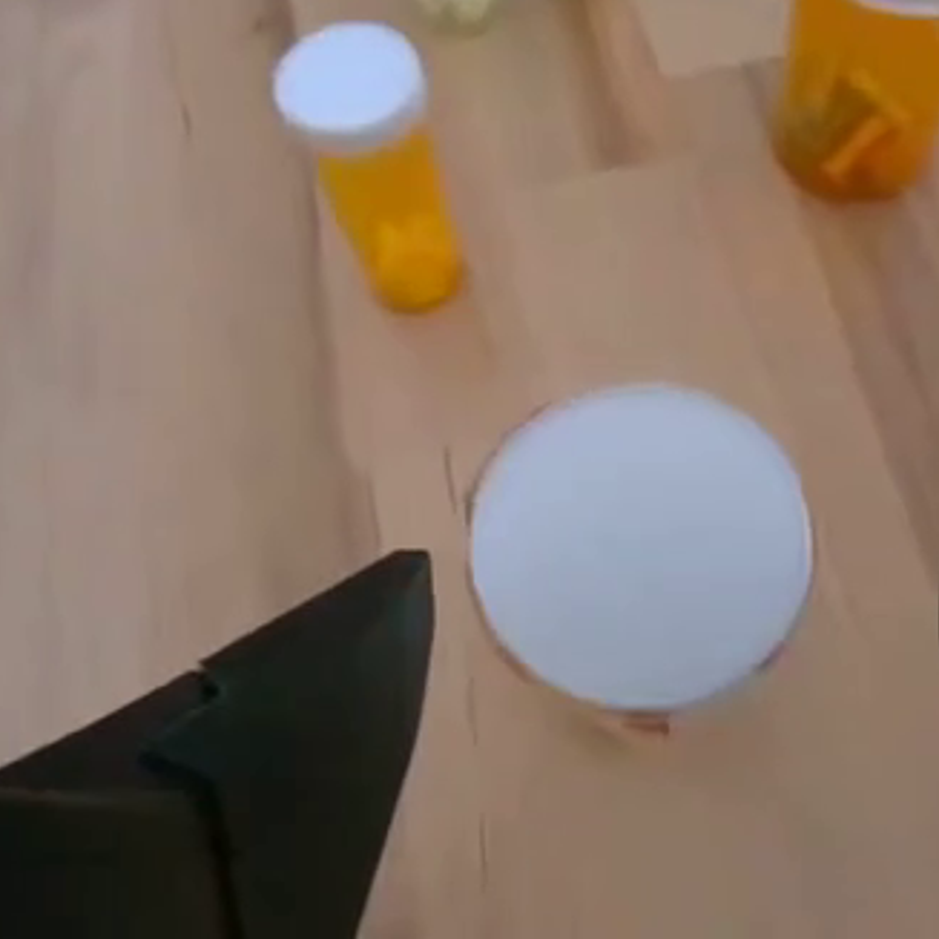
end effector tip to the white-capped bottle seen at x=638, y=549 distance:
1.3 cm
